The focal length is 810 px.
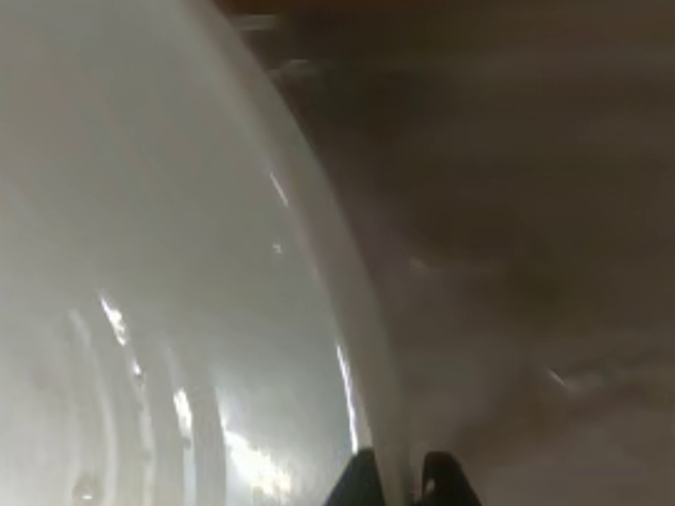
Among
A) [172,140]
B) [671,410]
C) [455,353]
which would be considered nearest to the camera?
[172,140]

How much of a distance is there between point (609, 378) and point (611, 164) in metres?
0.054

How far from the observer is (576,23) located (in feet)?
0.651

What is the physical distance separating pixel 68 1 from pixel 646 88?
5.55 inches

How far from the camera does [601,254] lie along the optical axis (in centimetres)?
20.0

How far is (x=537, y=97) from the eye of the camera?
0.674 ft

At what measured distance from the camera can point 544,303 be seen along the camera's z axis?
208mm

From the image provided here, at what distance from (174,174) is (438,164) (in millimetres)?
122

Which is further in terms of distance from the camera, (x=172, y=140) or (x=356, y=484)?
(x=172, y=140)

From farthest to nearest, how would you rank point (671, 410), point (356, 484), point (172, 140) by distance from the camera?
point (671, 410) → point (172, 140) → point (356, 484)

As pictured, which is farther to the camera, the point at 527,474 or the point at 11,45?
the point at 527,474

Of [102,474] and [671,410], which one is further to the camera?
[671,410]

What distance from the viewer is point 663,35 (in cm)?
18.9

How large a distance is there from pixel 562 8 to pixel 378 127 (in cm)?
6.0

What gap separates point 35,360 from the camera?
0.122 meters

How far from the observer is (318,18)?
0.234 metres

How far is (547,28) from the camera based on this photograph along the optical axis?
0.664 ft

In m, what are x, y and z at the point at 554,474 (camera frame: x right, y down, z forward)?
(0.057, 0.058, 0.210)

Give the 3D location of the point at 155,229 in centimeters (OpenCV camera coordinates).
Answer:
(-2.4, -0.3, 11.2)

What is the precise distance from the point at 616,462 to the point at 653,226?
2.38 inches

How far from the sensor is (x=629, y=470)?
0.201 metres

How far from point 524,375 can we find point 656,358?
0.034 metres

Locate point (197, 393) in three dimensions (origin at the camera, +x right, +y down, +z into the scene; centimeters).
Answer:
(-1.9, 1.9, 11.4)
